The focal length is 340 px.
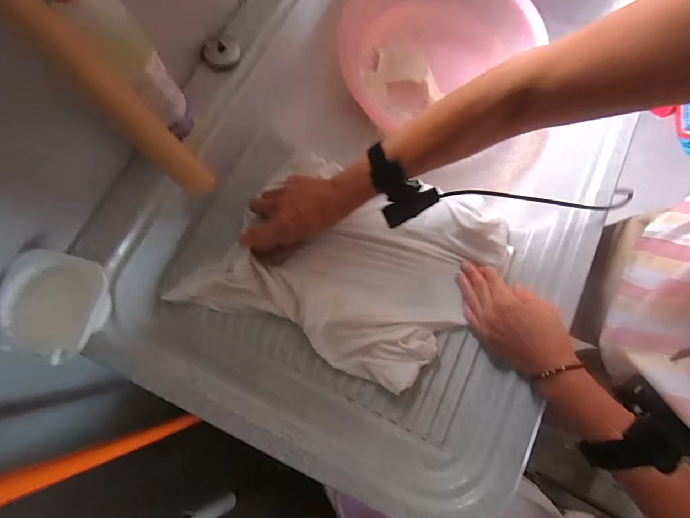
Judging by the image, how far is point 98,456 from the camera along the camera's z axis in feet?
1.333

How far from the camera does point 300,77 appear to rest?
1.938 ft

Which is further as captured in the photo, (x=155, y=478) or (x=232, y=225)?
(x=155, y=478)

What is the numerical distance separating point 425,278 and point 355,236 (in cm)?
11.1

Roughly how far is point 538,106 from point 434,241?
220mm

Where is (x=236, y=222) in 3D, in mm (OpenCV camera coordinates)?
(-164, -54, 507)

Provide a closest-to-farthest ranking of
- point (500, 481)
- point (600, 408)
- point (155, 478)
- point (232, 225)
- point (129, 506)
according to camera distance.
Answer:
1. point (600, 408)
2. point (500, 481)
3. point (232, 225)
4. point (129, 506)
5. point (155, 478)

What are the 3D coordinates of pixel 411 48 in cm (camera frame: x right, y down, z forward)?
(13.0, -41.2, 66.0)

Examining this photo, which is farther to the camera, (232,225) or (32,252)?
(232,225)

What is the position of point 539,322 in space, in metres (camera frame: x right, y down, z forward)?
(0.203, 0.066, 0.352)

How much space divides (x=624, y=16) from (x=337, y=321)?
358 millimetres

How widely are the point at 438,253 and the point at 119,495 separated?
0.731 meters

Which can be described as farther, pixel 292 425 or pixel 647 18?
pixel 292 425

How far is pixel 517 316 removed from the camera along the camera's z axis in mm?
359

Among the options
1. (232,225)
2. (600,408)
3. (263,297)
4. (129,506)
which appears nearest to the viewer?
(600,408)

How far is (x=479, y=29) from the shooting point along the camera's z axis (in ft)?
2.125

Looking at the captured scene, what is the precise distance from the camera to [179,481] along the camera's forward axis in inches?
28.48

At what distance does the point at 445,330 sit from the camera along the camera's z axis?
0.427 metres

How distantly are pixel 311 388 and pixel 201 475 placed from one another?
54.0cm

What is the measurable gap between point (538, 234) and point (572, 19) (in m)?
0.492

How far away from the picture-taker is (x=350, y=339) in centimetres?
41.8

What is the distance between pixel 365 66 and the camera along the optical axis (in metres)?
0.624

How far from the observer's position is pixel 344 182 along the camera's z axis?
0.395m
